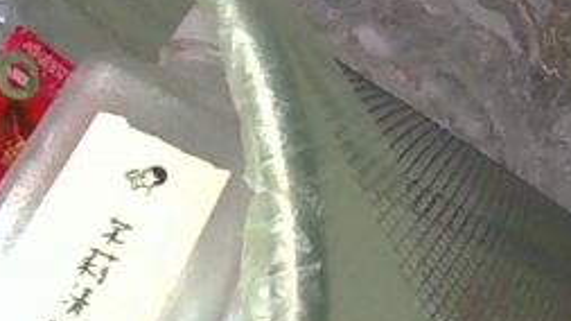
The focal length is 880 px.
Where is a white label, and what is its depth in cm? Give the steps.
Position in the image: (116, 229)
Endpoints: (30, 222), (169, 292)
Apparent size = √((169 - 30)² + (292 - 222)²) = 156 px
Physical size ≈ 3.2 cm
Depth = focal length × physical size / apparent size = 880 × 3.2 / 156 = 18.1 cm
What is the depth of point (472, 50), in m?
0.482
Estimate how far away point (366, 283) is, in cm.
14.8
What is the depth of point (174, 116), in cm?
20.3
